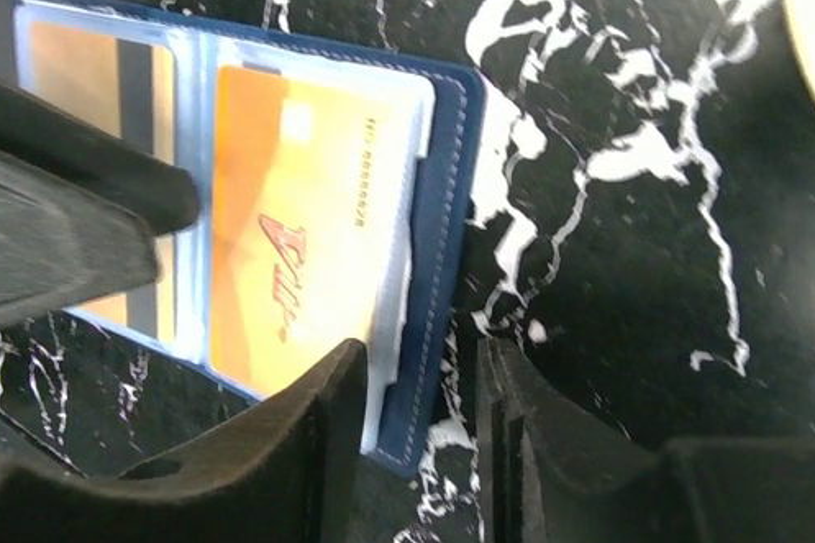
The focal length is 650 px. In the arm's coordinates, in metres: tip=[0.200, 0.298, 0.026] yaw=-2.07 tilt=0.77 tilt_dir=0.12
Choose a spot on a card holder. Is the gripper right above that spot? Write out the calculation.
Card holder: pixel (328, 151)
Spot straight below the gripper: (437, 338)
Error right in the image ~ -0.025 m
Error up in the image ~ 0.043 m
Image right, in the arm's axes = (cos(yaw), sin(yaw)) = (cos(-2.07), sin(-2.07)) = (-0.479, -0.878)
Image up, in the arm's axes = (-sin(yaw), cos(yaw)) = (0.878, -0.479)
Move = error right * image right + error up * image up = -0.025 * (-0.479, -0.878) + 0.043 * (0.878, -0.479) = (0.050, 0.001) m
New position = tip + move = (0.200, 0.298) + (0.050, 0.001) = (0.250, 0.299) m
Distance to move = sqrt(0.050**2 + 0.001**2) = 0.050 m
Lined up (within 0.02 m)? 0.050 >= 0.02, so no
